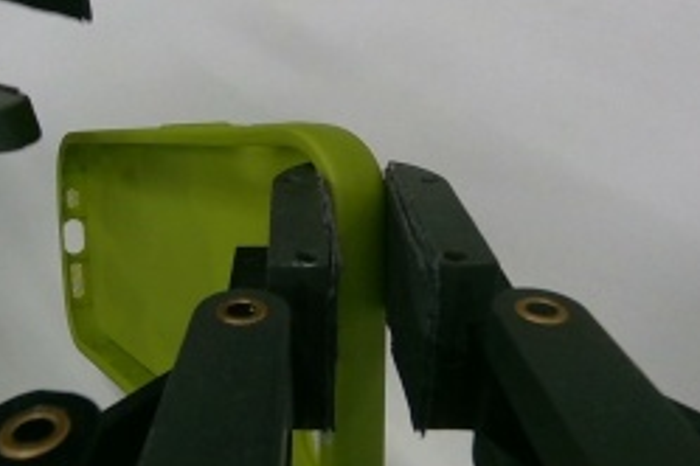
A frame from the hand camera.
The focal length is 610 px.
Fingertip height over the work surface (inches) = 4.8
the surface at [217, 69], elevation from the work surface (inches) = 0.0
